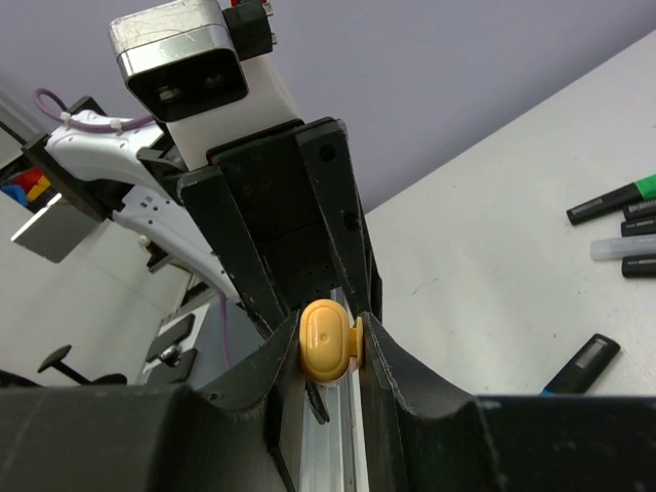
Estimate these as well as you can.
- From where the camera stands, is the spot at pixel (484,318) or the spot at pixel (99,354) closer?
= spot at pixel (484,318)
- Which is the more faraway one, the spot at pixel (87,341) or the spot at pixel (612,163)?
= spot at pixel (87,341)
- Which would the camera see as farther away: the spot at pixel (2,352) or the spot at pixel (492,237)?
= spot at pixel (2,352)
